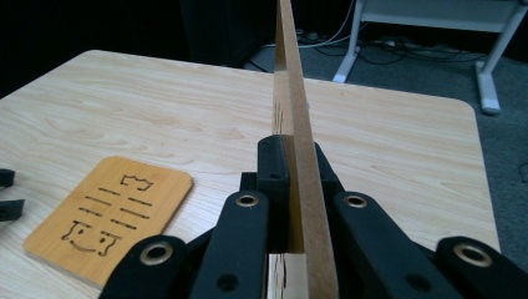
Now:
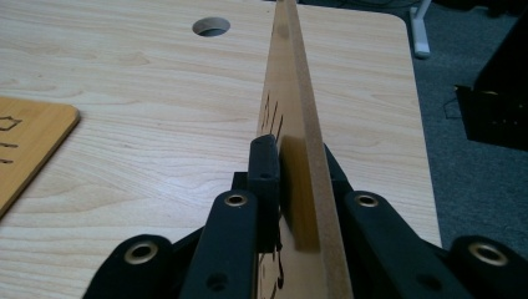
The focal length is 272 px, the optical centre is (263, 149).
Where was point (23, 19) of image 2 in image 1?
[149, 94]
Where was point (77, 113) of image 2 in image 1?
[191, 180]
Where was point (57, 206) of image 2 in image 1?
hidden
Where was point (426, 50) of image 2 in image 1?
[495, 106]
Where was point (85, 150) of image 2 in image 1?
[197, 212]
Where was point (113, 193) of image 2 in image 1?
hidden
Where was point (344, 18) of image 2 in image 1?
[412, 102]
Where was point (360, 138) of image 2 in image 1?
[431, 226]
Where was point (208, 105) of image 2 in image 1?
hidden
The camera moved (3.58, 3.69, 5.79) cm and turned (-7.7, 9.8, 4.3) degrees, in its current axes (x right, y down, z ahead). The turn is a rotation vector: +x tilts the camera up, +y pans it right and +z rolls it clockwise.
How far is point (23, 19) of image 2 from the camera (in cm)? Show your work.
Match in image 1: (149, 94)
Lens distortion: small
Without the rotation = (149, 94) rotated by (7.7, -9.8, -4.3) degrees = (78, 59)
Shift in x = 78 − 23 = 55 px
Pixels from centre = 78 − 263 = -185 px
Depth = (focal length × move right − pixels from centre × move ahead) / shift = (272 × 3.58 − (-185) × 5.79) / 55 = (973.76 − (-1071.15)) / 55 = 2044.91 / 55 = 37.2 cm
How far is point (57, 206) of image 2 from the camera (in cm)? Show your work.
Match in image 1: hidden, so can't triangulate
Depth ≈ 20.4 cm
